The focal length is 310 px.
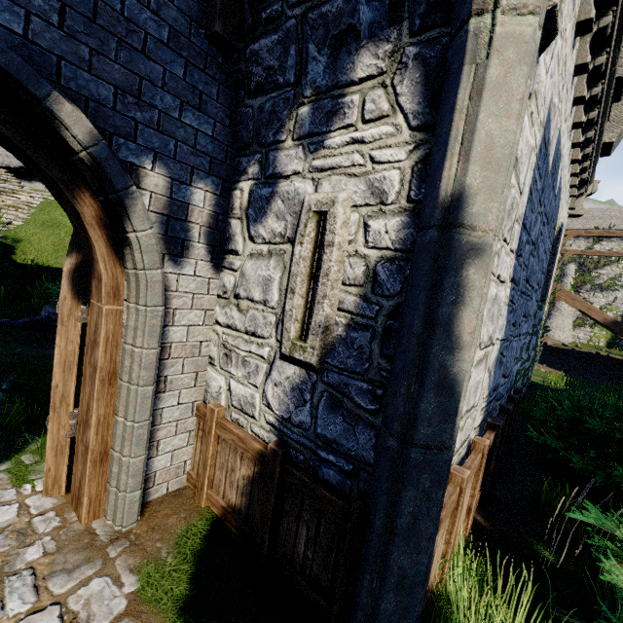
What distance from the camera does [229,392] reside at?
3475mm

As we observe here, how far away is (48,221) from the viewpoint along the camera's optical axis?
12.7 meters

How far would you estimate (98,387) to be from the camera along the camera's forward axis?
2934mm

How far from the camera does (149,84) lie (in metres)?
2.76

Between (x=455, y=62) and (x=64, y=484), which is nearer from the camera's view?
(x=455, y=62)

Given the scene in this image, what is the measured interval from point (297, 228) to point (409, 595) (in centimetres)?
285

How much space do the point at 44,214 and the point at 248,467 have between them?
15.6 metres

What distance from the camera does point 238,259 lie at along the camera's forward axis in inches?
136

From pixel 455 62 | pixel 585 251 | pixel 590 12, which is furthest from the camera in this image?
pixel 585 251

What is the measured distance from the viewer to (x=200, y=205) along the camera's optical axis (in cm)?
332

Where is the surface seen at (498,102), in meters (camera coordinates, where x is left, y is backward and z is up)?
(-1.05, -1.75, 1.17)

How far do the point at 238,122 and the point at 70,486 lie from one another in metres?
4.50

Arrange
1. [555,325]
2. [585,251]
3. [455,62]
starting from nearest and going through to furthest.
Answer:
[455,62] < [585,251] < [555,325]

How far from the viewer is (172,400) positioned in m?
3.48

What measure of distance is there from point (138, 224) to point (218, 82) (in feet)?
5.94

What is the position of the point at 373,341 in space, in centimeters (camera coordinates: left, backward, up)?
(-47, -238, -23)

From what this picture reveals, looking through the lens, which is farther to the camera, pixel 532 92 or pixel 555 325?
pixel 555 325

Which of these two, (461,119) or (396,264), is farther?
(396,264)

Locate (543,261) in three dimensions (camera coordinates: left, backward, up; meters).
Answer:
(-5.81, -7.79, 1.25)

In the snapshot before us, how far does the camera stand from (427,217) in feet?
6.50

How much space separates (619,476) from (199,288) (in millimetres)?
6213

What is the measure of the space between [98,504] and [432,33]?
4.93m

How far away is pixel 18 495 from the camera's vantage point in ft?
10.7
